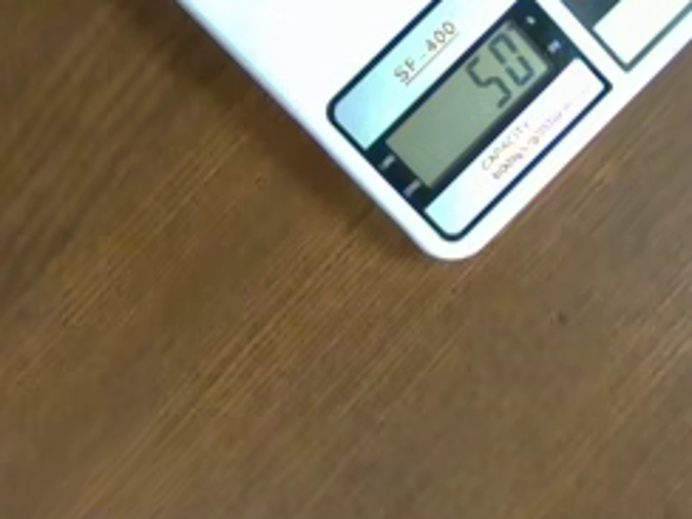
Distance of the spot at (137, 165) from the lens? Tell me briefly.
11.4 inches, roughly.
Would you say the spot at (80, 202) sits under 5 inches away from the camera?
no
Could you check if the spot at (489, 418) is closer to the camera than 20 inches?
yes
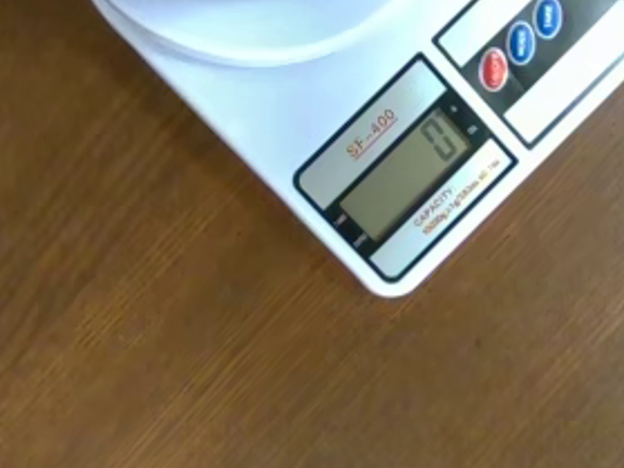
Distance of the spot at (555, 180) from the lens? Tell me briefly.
11.5 inches, roughly.
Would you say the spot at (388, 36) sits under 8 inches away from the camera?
no
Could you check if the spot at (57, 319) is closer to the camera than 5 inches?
no
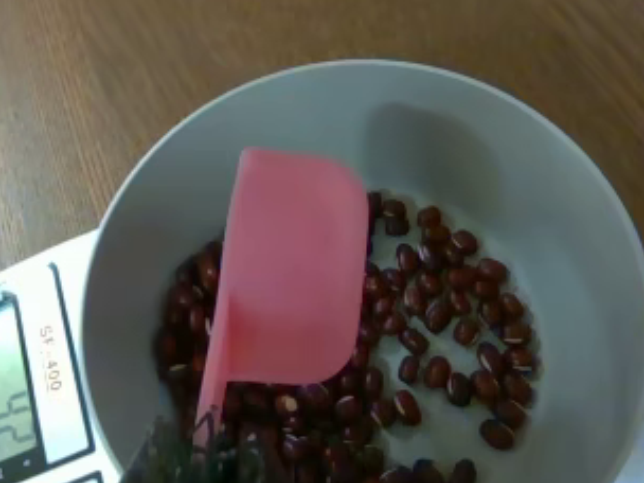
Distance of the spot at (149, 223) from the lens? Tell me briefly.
6.8 inches, roughly.
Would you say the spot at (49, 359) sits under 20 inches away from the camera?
yes
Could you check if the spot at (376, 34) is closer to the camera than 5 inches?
no
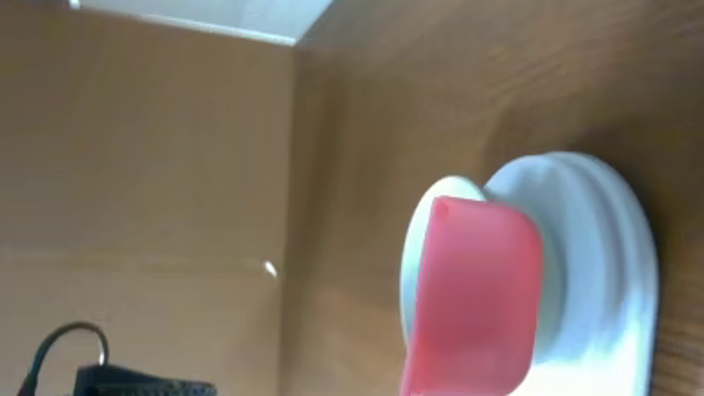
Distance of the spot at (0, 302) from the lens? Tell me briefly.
39.5 inches, roughly.
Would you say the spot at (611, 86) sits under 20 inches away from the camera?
yes
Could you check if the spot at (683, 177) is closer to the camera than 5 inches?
no
